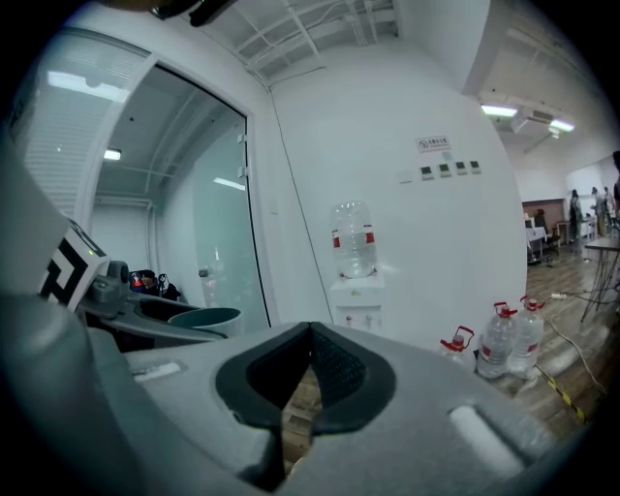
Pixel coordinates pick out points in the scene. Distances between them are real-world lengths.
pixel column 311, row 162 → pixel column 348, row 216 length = 626mm
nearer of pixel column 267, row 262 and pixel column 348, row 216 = pixel column 348, row 216
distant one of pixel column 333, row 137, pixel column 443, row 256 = pixel column 333, row 137
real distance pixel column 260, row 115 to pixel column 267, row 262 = 1414mm
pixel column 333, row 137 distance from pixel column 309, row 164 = 298mm
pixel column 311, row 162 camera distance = 1087mm
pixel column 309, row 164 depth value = 1094mm
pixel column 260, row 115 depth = 1104mm
